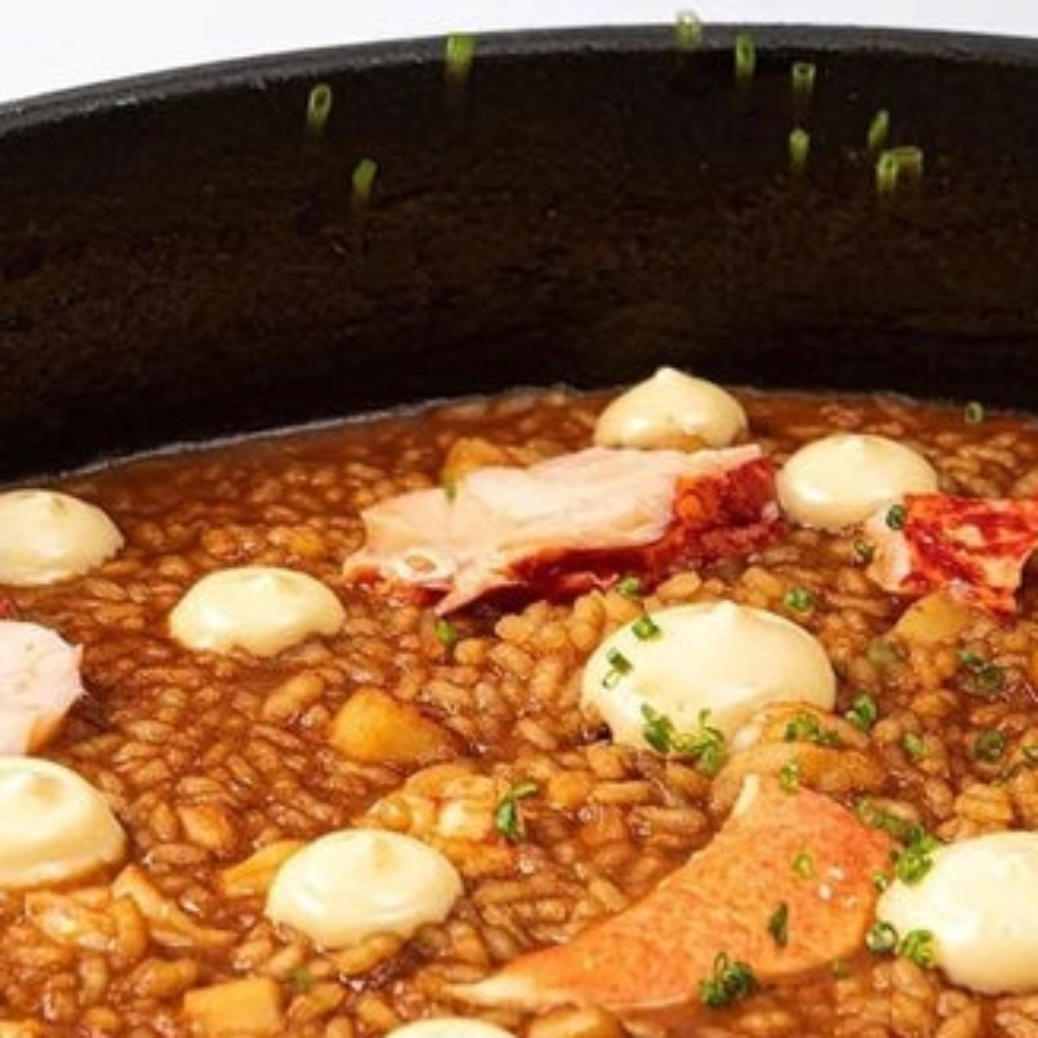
Operator: How far does the white sauce dot at (706, 671) lie from the point of view of this shot?
A: 53 cm B: 136 cm C: 85 cm
Robot: C
Operator: Check whether the distance from the camera to the spot at (693, 706) exceeds 100 cm.
A: Yes B: No
Robot: B
Operator: Distance of the spot at (865, 772) from the lens?
A: 165 cm B: 83 cm
Robot: B
Operator: How far is the spot at (252, 372) away from the spot at (693, 706)?
A: 13 cm B: 24 cm C: 7 cm D: 45 cm
Robot: A
Operator: How far away from the viewer does the spot at (588, 1026) sit?
A: 8 cm B: 17 cm C: 77 cm D: 37 cm
Robot: C
Operator: Checking: how far is the spot at (252, 372) from my camera right now?
A: 95 cm B: 44 cm C: 20 cm
Robot: A
Operator: Distance from the spot at (865, 772) to the white sauce dot at (706, 671)?
A: 6 cm B: 12 cm C: 1 cm D: 3 cm
Robot: D
